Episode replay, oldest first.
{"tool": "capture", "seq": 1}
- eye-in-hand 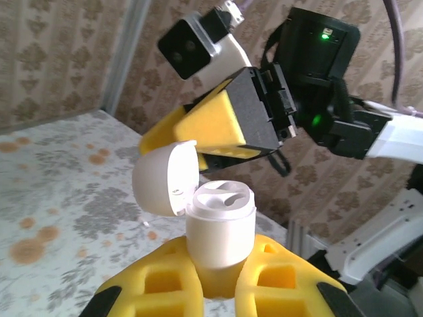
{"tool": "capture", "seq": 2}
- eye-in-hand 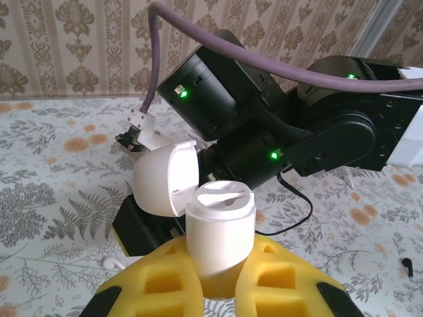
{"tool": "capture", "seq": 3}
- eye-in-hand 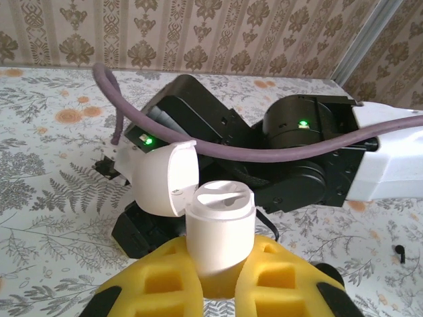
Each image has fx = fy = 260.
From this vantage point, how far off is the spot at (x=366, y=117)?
About 17.7 cm from the camera.
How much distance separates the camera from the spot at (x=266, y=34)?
Its depth is about 72.4 cm.
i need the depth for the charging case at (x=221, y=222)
About 6.7 cm from the camera.
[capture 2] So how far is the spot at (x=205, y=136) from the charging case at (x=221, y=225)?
It comes to 14.4 cm.
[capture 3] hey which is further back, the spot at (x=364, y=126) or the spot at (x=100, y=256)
Probably the spot at (x=100, y=256).
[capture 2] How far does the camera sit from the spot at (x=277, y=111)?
18.8 cm, roughly.
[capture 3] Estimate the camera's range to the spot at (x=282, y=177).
16.9 cm from the camera.
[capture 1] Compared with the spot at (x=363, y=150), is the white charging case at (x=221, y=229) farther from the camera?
No.
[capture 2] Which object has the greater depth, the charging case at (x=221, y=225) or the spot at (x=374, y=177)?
The spot at (x=374, y=177) is further.
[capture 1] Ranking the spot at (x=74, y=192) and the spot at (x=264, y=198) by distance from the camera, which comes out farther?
That would be the spot at (x=264, y=198).
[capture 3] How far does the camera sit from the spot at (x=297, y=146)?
Close to 16.2 cm.
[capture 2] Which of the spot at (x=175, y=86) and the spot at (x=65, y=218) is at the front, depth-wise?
Looks like the spot at (x=175, y=86).
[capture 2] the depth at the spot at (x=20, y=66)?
53.9 cm, roughly.
